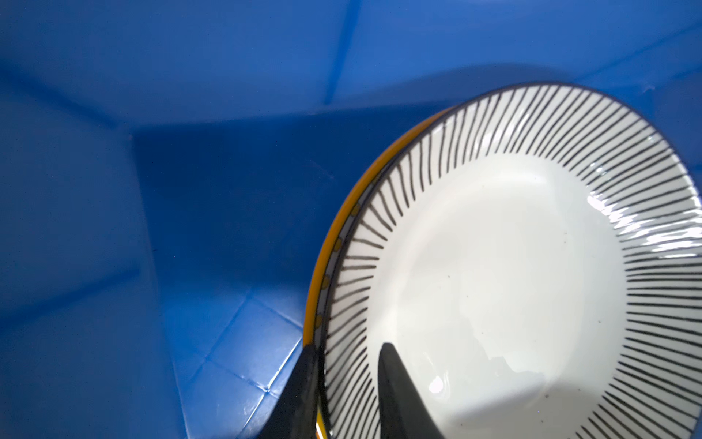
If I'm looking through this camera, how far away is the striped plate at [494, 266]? About 12.9 cm.
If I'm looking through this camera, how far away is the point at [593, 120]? About 11.2 cm.
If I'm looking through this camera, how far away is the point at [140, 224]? About 11.3 cm.
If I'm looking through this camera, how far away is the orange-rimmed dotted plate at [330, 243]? About 9.0 cm.
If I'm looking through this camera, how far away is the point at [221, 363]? About 12.5 cm.
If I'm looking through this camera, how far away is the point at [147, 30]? About 6.0 cm.
